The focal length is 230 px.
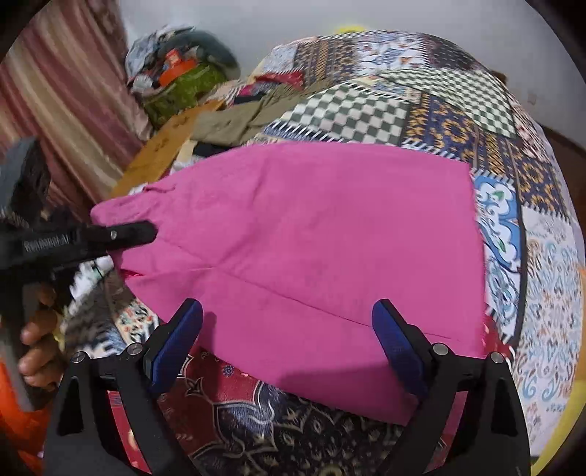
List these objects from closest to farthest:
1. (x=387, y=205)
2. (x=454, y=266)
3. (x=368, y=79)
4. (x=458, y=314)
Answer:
(x=458, y=314) < (x=454, y=266) < (x=387, y=205) < (x=368, y=79)

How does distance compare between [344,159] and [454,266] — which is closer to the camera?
[454,266]

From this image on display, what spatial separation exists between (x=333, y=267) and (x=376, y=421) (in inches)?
3.53

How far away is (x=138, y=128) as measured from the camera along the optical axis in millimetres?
1355

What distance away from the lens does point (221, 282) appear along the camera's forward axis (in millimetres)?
130

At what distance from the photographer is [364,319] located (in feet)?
0.356

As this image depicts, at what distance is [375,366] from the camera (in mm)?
88

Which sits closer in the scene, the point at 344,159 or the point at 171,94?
the point at 344,159

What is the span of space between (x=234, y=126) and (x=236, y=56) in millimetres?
1402

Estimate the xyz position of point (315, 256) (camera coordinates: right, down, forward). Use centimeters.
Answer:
(1.7, 0.8, 13.6)

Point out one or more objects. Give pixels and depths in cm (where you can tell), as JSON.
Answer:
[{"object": "patchwork bedspread", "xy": [457, 121], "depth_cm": 22.4}, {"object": "striped curtain", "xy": [62, 95]}]

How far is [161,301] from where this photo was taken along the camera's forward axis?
12.4 cm

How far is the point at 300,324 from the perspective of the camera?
110mm

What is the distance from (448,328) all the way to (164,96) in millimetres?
1819

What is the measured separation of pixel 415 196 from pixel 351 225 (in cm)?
6.5

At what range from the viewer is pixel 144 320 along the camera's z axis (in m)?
0.123

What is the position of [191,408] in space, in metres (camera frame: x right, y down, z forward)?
(-0.046, 0.081, 0.081)

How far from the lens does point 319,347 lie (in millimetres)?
99
